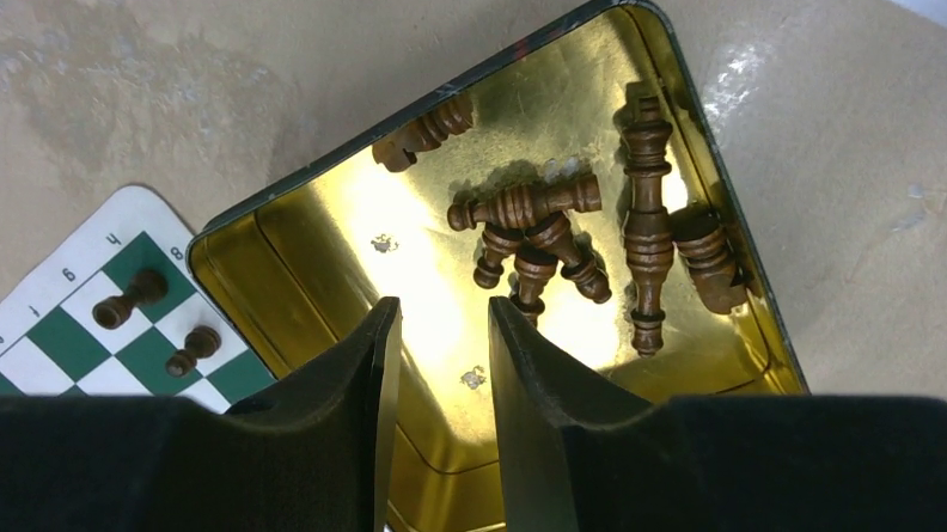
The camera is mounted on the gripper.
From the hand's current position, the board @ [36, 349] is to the left.
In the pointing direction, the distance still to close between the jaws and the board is 5.3 cm.
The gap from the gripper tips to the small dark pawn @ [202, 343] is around 15.9 cm.
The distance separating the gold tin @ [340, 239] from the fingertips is 8.9 cm.
